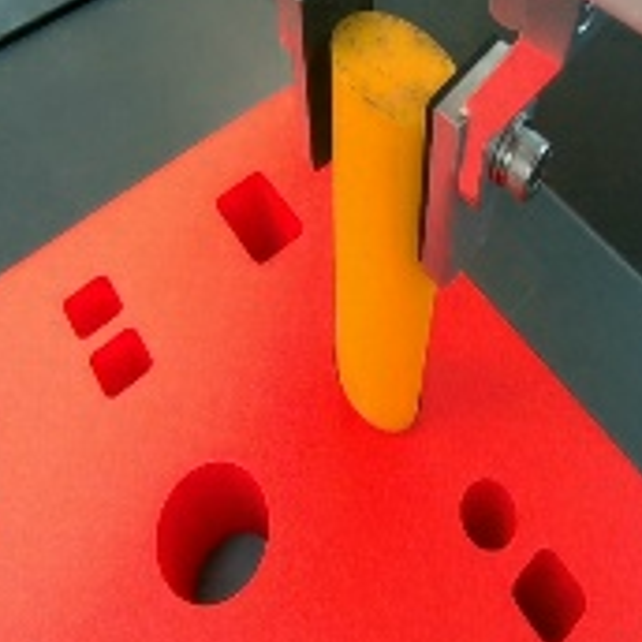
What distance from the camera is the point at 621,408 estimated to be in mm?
250

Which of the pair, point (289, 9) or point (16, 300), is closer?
point (289, 9)

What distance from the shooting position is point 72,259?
24.0 cm

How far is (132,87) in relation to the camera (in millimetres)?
363

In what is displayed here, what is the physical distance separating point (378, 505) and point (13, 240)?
0.233 meters

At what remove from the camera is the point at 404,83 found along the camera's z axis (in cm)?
12.2

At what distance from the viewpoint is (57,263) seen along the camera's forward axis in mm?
239

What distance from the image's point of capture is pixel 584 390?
0.839 feet

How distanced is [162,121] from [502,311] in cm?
21.2

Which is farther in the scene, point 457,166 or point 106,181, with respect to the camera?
point 106,181

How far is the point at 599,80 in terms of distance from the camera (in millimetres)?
269

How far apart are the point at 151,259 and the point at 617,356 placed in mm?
209

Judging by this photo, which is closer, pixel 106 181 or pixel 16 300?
pixel 16 300

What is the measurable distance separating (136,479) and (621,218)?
0.785ft

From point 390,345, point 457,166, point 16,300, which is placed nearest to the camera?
point 457,166

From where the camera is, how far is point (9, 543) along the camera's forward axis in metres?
0.189

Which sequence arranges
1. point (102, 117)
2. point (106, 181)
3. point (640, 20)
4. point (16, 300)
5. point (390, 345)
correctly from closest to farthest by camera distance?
point (640, 20) → point (390, 345) → point (16, 300) → point (106, 181) → point (102, 117)

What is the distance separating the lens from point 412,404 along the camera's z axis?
0.191 meters

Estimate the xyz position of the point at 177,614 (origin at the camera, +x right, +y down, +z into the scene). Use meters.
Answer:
(-0.042, 0.065, 0.176)

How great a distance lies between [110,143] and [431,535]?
25.8cm

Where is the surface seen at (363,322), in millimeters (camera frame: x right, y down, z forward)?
(12, 0, 165)

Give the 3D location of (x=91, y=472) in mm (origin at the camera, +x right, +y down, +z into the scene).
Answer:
(-76, 38, 198)

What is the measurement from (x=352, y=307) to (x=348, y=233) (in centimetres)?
2.2
